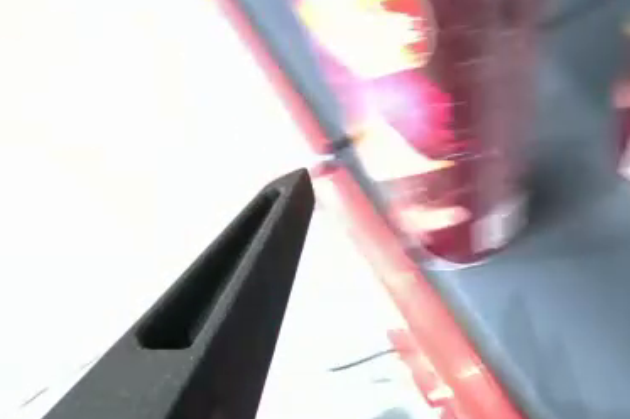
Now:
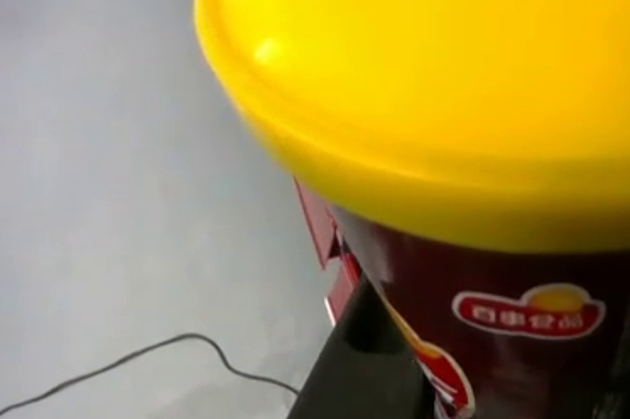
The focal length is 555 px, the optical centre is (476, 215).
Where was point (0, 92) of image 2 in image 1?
out of view
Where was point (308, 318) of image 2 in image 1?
hidden
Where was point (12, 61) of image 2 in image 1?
out of view
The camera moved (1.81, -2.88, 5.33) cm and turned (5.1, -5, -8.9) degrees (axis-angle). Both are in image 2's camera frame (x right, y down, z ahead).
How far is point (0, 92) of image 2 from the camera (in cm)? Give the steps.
Match in image 1: out of view, so can't triangulate
Depth by eye ≈ 164.4 cm
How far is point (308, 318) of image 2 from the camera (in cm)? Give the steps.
Match in image 1: hidden, so can't triangulate
Depth by eye ≈ 115.7 cm
